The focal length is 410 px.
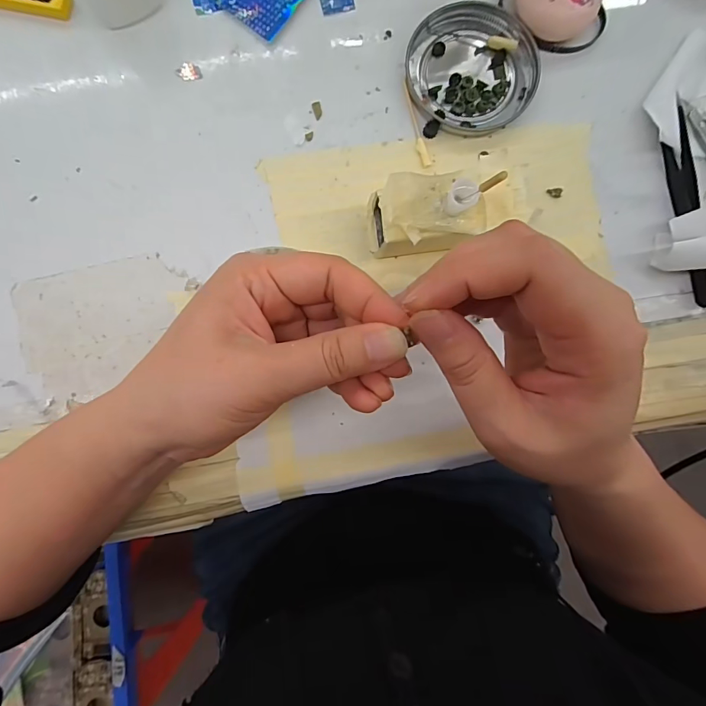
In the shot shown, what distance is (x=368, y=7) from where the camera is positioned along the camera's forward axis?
25.3 cm

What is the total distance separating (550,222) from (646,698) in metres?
0.232

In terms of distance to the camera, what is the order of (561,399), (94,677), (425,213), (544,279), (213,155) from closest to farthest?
1. (544,279)
2. (561,399)
3. (425,213)
4. (213,155)
5. (94,677)

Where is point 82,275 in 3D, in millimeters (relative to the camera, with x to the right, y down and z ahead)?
(-164, -47, 235)

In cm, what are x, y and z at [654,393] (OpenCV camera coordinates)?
(18.0, 2.4, 26.0)

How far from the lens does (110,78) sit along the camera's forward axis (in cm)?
23.7

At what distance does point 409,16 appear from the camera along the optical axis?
0.254 meters

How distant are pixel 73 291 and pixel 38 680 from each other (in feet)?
1.763

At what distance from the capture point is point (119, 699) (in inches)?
17.13

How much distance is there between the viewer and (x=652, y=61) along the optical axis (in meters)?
0.264

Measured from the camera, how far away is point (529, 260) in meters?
0.127

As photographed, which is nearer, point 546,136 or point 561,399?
point 561,399

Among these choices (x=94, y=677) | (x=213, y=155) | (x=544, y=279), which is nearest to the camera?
(x=544, y=279)

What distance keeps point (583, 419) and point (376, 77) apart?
0.230 meters

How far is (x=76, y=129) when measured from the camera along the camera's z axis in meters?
0.235

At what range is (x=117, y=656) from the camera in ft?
1.455

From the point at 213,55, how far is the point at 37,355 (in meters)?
0.212

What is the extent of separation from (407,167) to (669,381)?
204 millimetres

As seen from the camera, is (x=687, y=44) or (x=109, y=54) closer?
(x=109, y=54)

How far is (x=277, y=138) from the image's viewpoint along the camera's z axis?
0.245 meters

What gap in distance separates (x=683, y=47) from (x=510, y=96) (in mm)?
110

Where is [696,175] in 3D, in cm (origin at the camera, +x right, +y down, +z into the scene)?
(20.6, -10.7, 26.0)

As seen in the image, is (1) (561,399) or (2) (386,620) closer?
(1) (561,399)
